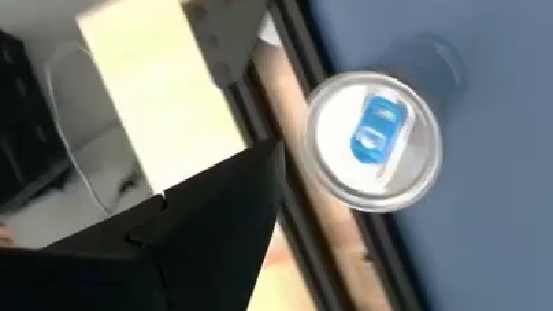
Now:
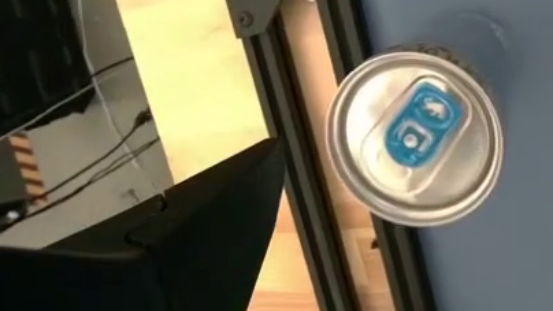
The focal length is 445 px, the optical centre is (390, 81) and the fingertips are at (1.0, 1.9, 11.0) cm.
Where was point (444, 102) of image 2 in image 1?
[392, 109]
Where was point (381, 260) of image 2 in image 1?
[373, 271]
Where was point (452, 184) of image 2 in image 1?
[410, 176]
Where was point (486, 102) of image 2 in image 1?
[424, 106]
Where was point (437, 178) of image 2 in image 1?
[394, 171]
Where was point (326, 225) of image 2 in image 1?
[320, 248]
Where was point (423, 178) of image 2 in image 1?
[383, 173]
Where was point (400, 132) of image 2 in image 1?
[360, 137]
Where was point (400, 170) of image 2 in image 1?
[363, 168]
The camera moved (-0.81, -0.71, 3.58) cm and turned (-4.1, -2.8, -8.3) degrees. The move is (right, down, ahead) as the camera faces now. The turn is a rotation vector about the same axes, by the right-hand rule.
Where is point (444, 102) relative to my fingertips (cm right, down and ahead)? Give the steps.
Match in image 1: (392, 109)
Lens distortion: small
Without the rotation = (392, 109) rotated by (4.1, 2.8, 8.3) degrees = (412, 79)
Shift in x = 412 - 444 = -32 px
Pixels from centre = 412 - 390 = 22 px
Depth = (focal length * move right - pixels from centre * move ahead) / shift = (445 * (-0.81) - 22 * 3.58) / (-32) = (-360.45 - 78.76) / (-32) = -439.21 / (-32) = 13.7 cm
Right of the camera = (x - centre x) * depth / focal length = (444 - 390) * 13.7 / 445 = 1.7 cm
Down from the camera = (y - centre y) * depth / focal length = (102 - 81) * 13.7 / 445 = 0.6 cm
Offset = (right, down, depth) - fingertips = (1.7, 0.6, 13.7) - (1.0, 1.9, 11.0) = (0.7, -1.3, 2.7) cm
Between the fingers? no
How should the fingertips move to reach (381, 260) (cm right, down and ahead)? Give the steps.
Match in image 1: (373, 271)
Lens distortion: small
Without the rotation = (373, 271) rotated by (4.1, 2.8, 8.3) degrees = (371, 231)
Shift in y = 231 - 260 = -29 px
Pixels from centre = 231 - 81 = 150 px
Depth = (focal length * move down - pixels from centre * move ahead) / shift = (445 * (-0.71) - 150 * 3.58) / (-29) = (-315.95 - 537) / (-29) = -852.95 / (-29) = 29.4 cm
Right of the camera = (x - centre x) * depth / focal length = (381 - 390) * 29.4 / 445 = -0.6 cm
Down from the camera = (y - centre y) * depth / focal length = (260 - 81) * 29.4 / 445 = 11.8 cm
Offset = (right, down, depth) - fingertips = (-0.6, 11.8, 29.4) - (1.0, 1.9, 11.0) = (-1.6, 9.9, 18.4) cm
Between the fingers? no
